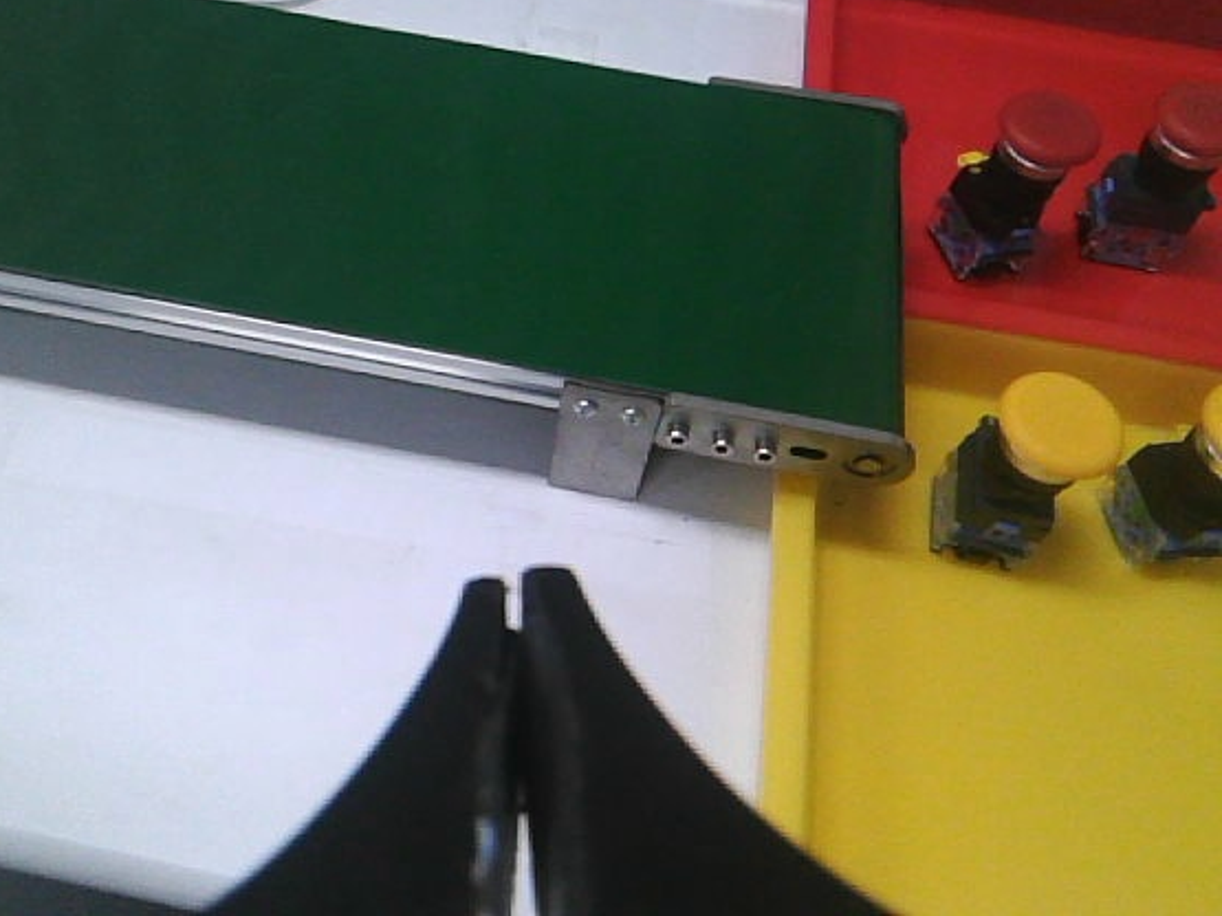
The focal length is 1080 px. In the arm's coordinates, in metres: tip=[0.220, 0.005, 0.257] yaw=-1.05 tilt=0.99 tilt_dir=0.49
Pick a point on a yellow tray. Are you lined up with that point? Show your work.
Yellow tray: pixel (994, 740)
Going straight down, the gripper lands: below the image
Gap right in the image ≈ 0.162 m
Gap up in the image ≈ 0.067 m
Image right, in the arm's axes = (cos(yaw), sin(yaw)) = (cos(-1.05), sin(-1.05)) = (0.498, -0.867)
Image up, in the arm's axes = (-sin(yaw), cos(yaw)) = (0.867, 0.498)
Move = gap right × image right + gap up × image up = 0.162 × (0.498, -0.867) + 0.067 × (0.867, 0.498) = (0.139, -0.107) m
Target = tip + move = (0.220, 0.005) + (0.139, -0.107) = (0.359, -0.102) m
Distance to move = √(0.139² + (-0.107)²) = 0.175 m
Lined up (within 0.02 m)? 0.175 ≥ 0.02, so no
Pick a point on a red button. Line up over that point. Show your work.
Red button: pixel (1049, 128)
Going straight down, the gripper lands: below the image
Gap right in the image ≈ 0.205 m
Gap up in the image ≈ 0.269 m
Image right, in the arm's axes = (cos(yaw), sin(yaw)) = (cos(-1.05), sin(-1.05)) = (0.498, -0.867)
Image up, in the arm's axes = (-sin(yaw), cos(yaw)) = (0.867, 0.498)
Move = gap right × image right + gap up × image up = 0.205 × (0.498, -0.867) + 0.269 × (0.867, 0.498) = (0.335, -0.044) m
Target = tip + move = (0.220, 0.005) + (0.335, -0.044) = (0.555, -0.039) m
Distance to move = √(0.335² + (-0.044)²) = 0.338 m
Lined up before the move (within 0.02 m)? 0.338 ≥ 0.02, so no
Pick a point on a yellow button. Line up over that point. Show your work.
Yellow button: pixel (1062, 430)
Going straight down, the gripper lands: below the image
Gap right in the image ≈ 0.172 m
Gap up in the image ≈ 0.138 m
Image right, in the arm's axes = (cos(yaw), sin(yaw)) = (cos(-1.05), sin(-1.05)) = (0.498, -0.867)
Image up, in the arm's axes = (-sin(yaw), cos(yaw)) = (0.867, 0.498)
Move = gap right × image right + gap up × image up = 0.172 × (0.498, -0.867) + 0.138 × (0.867, 0.498) = (0.205, -0.080) m
Target = tip + move = (0.220, 0.005) + (0.205, -0.080) = (0.425, -0.075) m
Distance to move = √(0.205² + (-0.080)²) = 0.220 m
Lined up before the move (within 0.02 m)? 0.220 ≥ 0.02, so no
